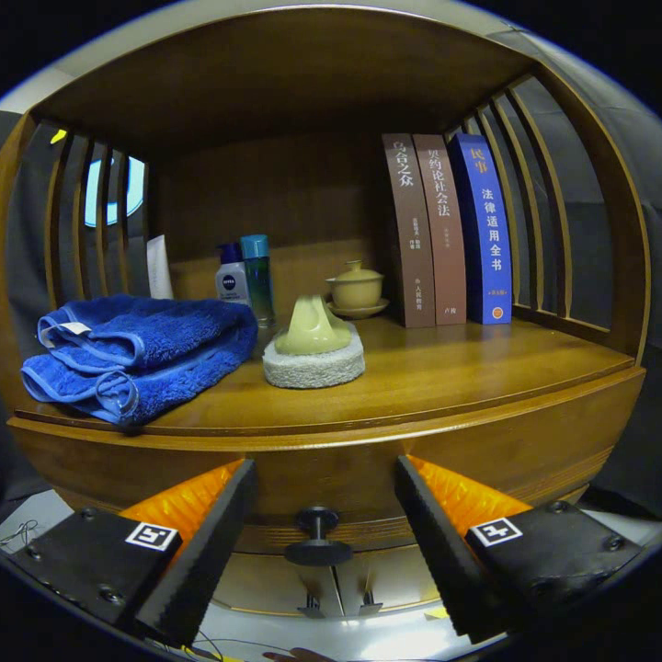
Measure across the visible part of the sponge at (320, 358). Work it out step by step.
Physical span ≈ 6.7 cm
Edge pixels: (264, 369), (363, 350)
Span in the image = √((363 − 264)² + (369 − 350)²) = 101 px
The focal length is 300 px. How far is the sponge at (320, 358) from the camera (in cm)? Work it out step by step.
Depth = focal length × physical span / span in the image = 300 × 6.7 / 101 = 19.9 cm
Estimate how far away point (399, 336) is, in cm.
29.0
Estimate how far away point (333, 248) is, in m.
0.448
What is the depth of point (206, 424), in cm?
15.1
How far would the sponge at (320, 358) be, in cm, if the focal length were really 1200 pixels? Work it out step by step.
Depth = focal length × physical span / span in the image = 1200 × 6.7 / 101 = 79.6 cm
